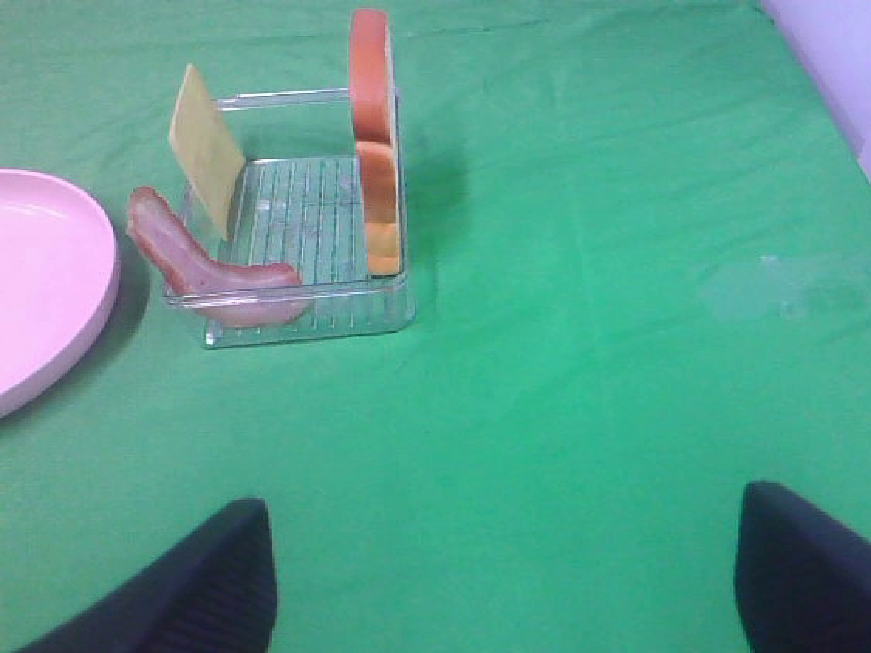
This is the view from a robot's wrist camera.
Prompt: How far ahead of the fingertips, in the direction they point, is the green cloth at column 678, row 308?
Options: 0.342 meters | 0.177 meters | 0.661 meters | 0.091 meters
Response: 0.342 meters

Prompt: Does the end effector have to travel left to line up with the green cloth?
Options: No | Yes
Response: No

